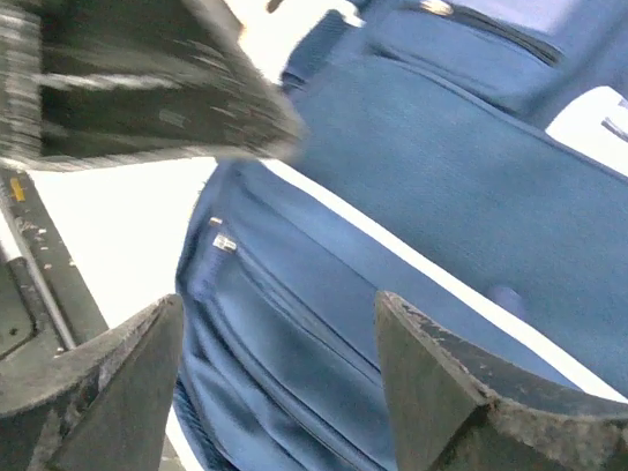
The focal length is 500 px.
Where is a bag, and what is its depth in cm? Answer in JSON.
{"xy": [439, 207], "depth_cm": 25.3}
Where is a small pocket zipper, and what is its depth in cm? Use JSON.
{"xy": [460, 14], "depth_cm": 31.9}
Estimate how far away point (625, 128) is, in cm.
26.7
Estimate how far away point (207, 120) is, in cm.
13.9
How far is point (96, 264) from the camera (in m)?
0.406
